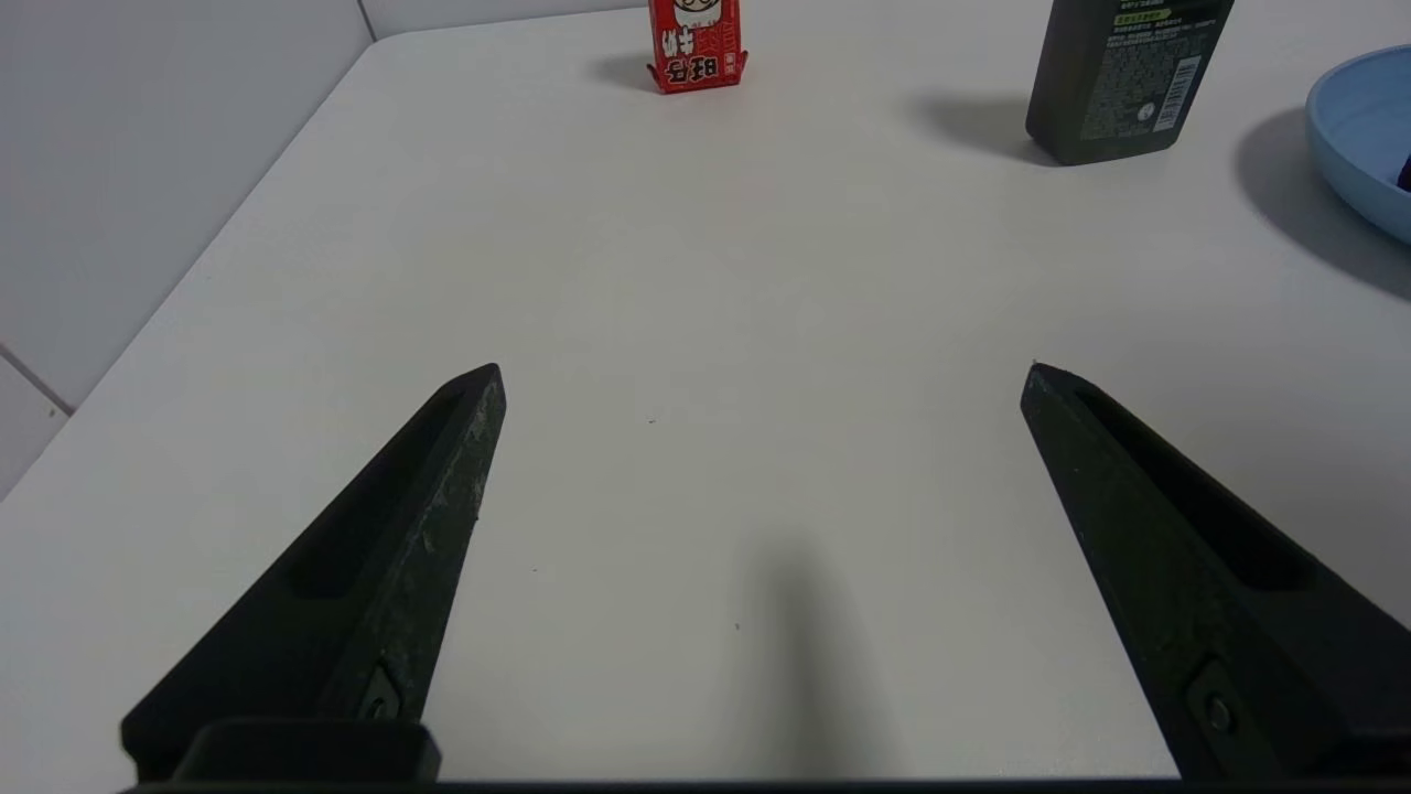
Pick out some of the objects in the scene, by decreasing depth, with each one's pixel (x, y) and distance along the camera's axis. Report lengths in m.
red carton: [697, 43]; 0.397 m
light blue bowl: [1358, 114]; 0.305 m
black object: [1115, 78]; 0.291 m
black object: [1259, 668]; 0.070 m

